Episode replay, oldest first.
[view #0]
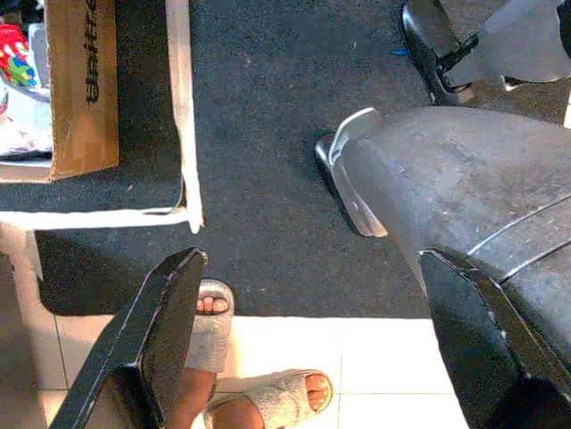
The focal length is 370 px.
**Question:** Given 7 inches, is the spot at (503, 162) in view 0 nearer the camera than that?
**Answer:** yes

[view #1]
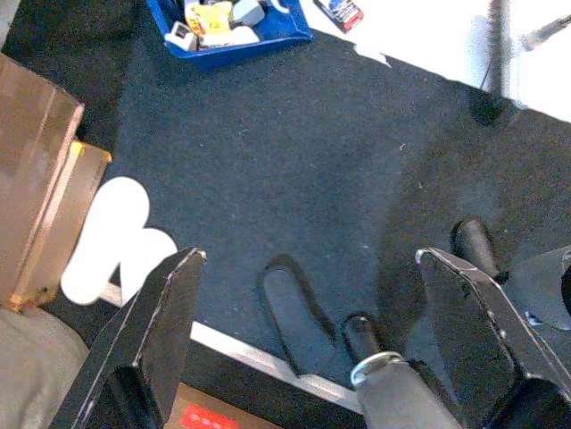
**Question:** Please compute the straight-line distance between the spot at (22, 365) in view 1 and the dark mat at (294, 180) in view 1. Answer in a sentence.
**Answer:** The vector from the spot at (22, 365) in view 1 to the dark mat at (294, 180) in view 1 has a length of 20.4 inches.

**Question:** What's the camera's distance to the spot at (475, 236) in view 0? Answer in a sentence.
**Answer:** The distance from the camera to the spot at (475, 236) in view 0 is 4.2 inches.

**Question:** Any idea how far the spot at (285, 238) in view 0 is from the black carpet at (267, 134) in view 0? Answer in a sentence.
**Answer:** Going straight from the spot at (285, 238) in view 0 to the black carpet at (267, 134) in view 0 covers 7.4 inches.

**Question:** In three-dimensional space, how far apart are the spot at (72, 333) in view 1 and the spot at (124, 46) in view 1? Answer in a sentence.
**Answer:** In the real scene, the spot at (72, 333) in view 1 and the spot at (124, 46) in view 1 are separated by 22.1 inches, point to point.

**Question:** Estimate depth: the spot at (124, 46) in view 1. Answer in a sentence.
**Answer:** Along the camera's viewing axis, the spot at (124, 46) in view 1 is 28.4 inches out.

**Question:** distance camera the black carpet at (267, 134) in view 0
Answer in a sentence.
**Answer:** The black carpet at (267, 134) in view 0 sits 24.5 inches from the camera.

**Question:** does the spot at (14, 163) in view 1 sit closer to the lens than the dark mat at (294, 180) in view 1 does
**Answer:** yes

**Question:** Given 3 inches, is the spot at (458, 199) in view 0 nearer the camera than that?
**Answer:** no

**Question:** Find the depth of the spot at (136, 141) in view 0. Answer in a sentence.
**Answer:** Along the camera's viewing axis, the spot at (136, 141) in view 0 is 24.3 inches out.

